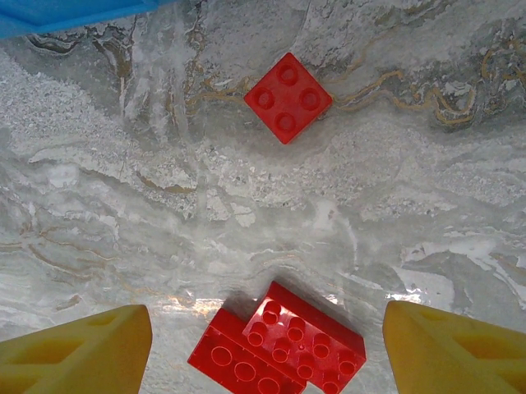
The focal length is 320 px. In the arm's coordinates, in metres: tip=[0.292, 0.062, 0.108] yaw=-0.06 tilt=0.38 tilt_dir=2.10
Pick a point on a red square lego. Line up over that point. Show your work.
Red square lego: at (288, 98)
Where the gripper would land: (301, 237)
Error right in the image: about -0.004 m
Error up in the image: about 0.074 m
Image right, in the arm's axes = (cos(yaw), sin(yaw)) = (cos(-0.06), sin(-0.06)) = (0.998, -0.060)
Image up, in the arm's axes = (-sin(yaw), cos(yaw)) = (0.060, 0.998)
Move = error right * image right + error up * image up = -0.004 * (0.998, -0.060) + 0.074 * (0.060, 0.998) = (0.000, 0.074) m
Target = tip + move = (0.292, 0.062) + (0.000, 0.074) = (0.292, 0.136) m
Distance to move = sqrt(0.000^2 + 0.074^2) = 0.074 m
Lined up to begin with (within 0.02 m)? 0.074 >= 0.02, so no
